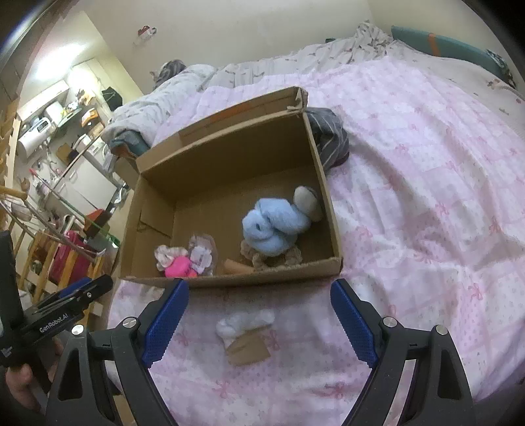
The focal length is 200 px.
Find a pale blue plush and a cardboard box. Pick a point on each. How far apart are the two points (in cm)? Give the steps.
Pale blue plush: pixel (272, 226), depth ≈ 22.4 cm
Cardboard box: pixel (203, 178), depth ≈ 32.0 cm
Difference across the image ≈ 13.6 cm
Depth difference = 32.0 − 22.4 = 9.6 cm
Straight-line distance = √(difference across the image² + depth difference²) = √(13.6² + 9.6²) = 16.6 cm
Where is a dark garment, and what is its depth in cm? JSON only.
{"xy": [330, 138], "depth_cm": 27.5}
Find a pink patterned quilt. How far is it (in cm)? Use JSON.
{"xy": [429, 190], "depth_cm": 19.9}
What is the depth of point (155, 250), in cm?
29.6
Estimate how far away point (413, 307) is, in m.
0.143
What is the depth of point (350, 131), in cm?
32.5
